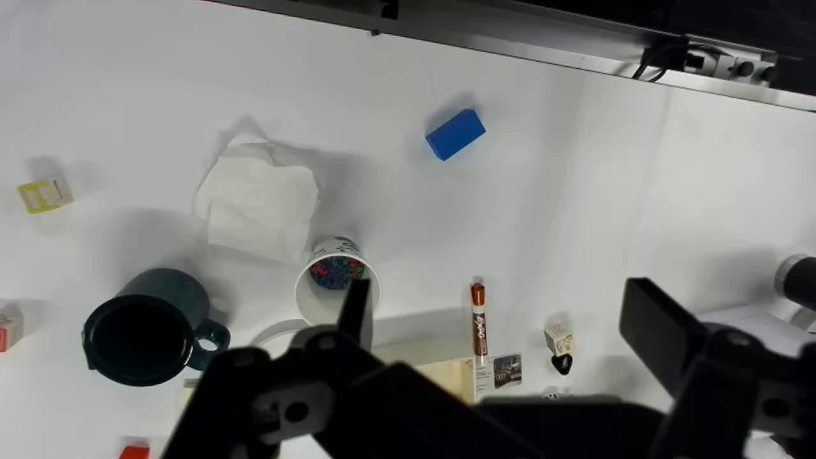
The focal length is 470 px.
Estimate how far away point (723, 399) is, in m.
0.09
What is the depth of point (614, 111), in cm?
58.9
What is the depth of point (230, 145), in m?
0.52
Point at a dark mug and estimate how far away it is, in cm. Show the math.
Position in the image: (145, 329)
Opposite edges: (123, 288), (174, 375)
Size in the image = sqrt((174 - 123)**2 + (375 - 288)**2) = 101 px
True size ~ 10.6 cm
Depth = focal length * true size / size in the image = 470 * 10.6 / 101 = 49.3 cm
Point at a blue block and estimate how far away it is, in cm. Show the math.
Position in the image: (460, 131)
Opposite edges: (433, 150), (478, 118)
Size in the image = sqrt((478 - 433)**2 + (150 - 118)**2) = 55 px
True size ~ 6.3 cm
Depth = focal length * true size / size in the image = 470 * 6.3 / 55 = 53.8 cm
